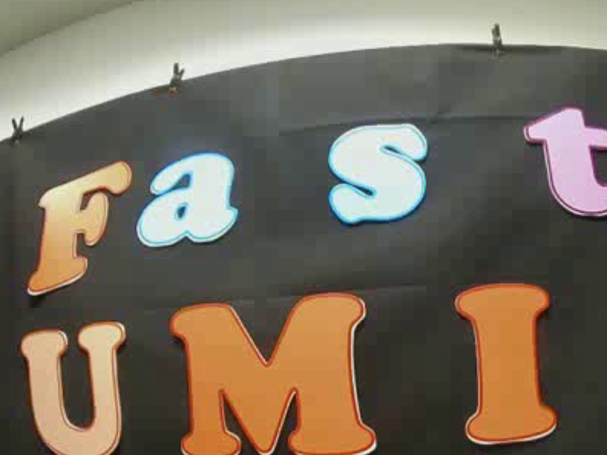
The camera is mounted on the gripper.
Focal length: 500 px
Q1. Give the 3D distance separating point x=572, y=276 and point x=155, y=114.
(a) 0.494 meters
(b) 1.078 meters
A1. b

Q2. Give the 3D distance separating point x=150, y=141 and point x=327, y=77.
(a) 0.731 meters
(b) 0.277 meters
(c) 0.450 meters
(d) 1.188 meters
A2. c

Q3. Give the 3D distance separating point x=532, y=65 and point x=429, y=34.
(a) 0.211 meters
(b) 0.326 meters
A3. b

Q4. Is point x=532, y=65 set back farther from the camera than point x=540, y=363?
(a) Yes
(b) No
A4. a

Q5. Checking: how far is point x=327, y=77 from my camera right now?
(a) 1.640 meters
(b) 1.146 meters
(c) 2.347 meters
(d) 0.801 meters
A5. b

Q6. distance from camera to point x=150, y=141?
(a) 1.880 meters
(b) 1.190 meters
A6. b

